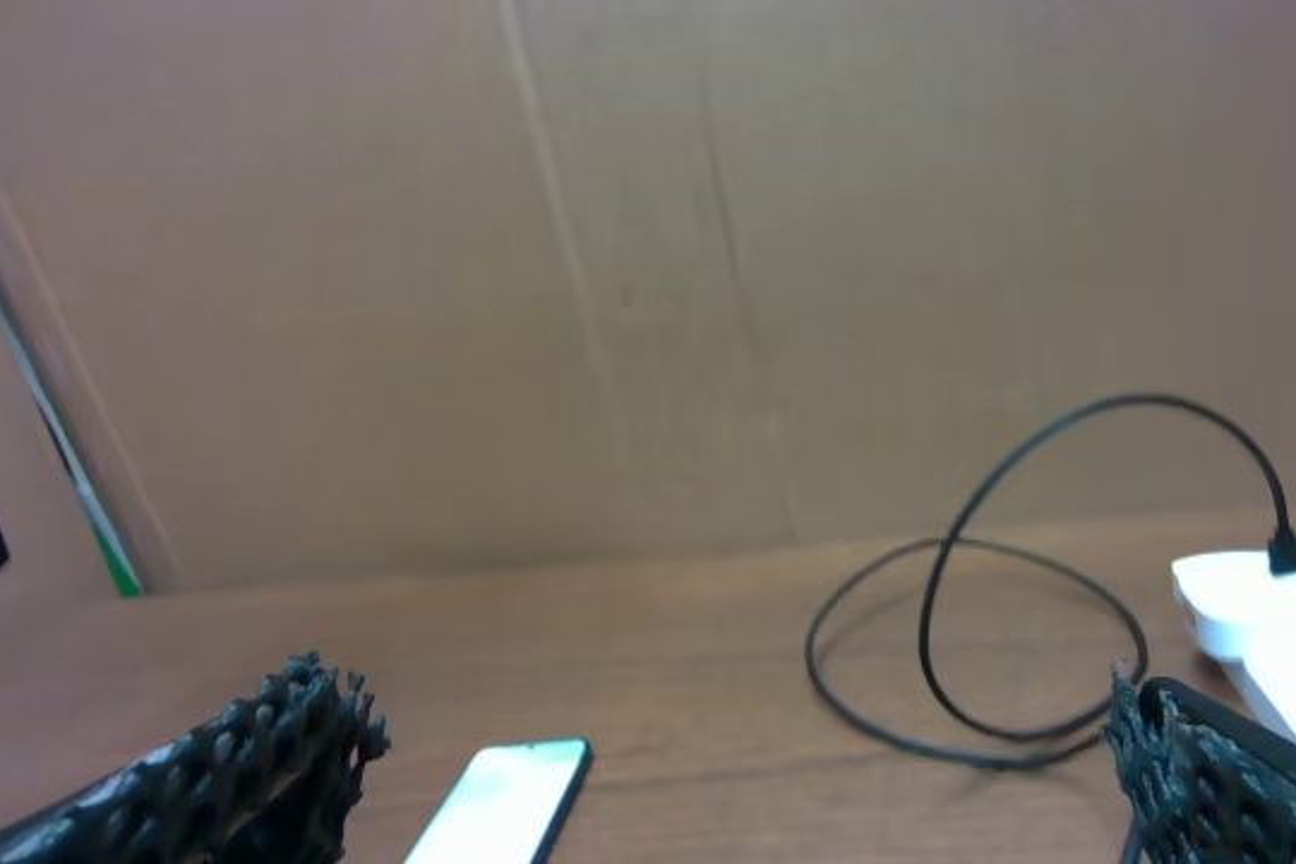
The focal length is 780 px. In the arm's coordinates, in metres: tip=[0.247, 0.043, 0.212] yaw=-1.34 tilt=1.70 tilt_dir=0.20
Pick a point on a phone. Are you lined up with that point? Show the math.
Phone: pixel (498, 824)
Going straight down, the gripper lands: below the picture
Gap right in the picture ~ -0.182 m
Gap up in the picture ~ 0.243 m
Picture right, in the arm's axes = (cos(yaw), sin(yaw)) = (cos(-1.34), sin(-1.34)) = (0.229, -0.973)
Picture up, in the arm's axes = (-sin(yaw), cos(yaw)) = (0.973, 0.229)
Move = gap right * picture right + gap up * picture up = -0.182 * (0.229, -0.973) + 0.243 * (0.973, 0.229) = (0.195, 0.233) m
Target = tip + move = (0.247, 0.043) + (0.195, 0.233) = (0.442, 0.276) m
Length of the move = sqrt(0.195**2 + 0.233**2) = 0.304 m
Lined up (within 0.02 m)? 0.304 >= 0.02, so no
